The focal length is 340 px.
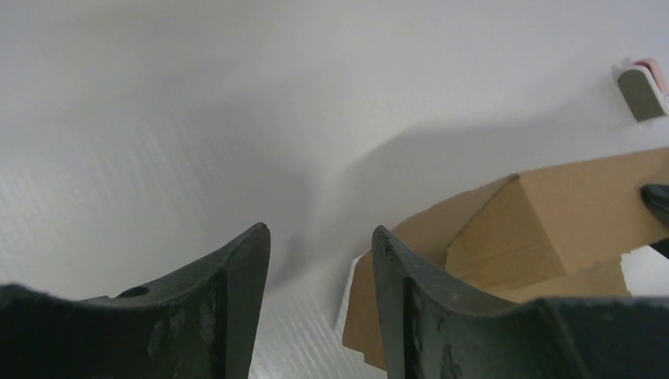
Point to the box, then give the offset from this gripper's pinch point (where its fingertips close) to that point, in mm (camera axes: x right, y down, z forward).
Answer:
(552, 221), offset (105, -4, 3)

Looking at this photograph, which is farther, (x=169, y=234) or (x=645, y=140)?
(x=645, y=140)

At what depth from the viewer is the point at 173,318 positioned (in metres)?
0.061

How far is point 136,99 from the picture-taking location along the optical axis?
177mm

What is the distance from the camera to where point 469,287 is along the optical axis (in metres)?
0.083

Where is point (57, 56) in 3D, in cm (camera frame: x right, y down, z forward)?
(-13.6, -6.6, 16.6)

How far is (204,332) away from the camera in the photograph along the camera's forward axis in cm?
7.6

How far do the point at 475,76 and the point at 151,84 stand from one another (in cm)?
23.6

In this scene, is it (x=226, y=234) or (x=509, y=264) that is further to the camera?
(x=226, y=234)

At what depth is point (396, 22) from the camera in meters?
0.252

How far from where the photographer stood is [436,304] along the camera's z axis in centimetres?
6.5

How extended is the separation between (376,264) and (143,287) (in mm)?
83

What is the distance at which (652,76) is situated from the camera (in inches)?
13.67

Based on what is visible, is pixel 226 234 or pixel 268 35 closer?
pixel 226 234

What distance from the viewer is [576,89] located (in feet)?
1.079

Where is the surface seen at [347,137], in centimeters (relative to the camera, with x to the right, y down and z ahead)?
(0.9, -3.5, 22.3)

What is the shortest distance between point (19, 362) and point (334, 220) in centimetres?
17.9

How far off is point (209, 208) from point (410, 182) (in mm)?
133
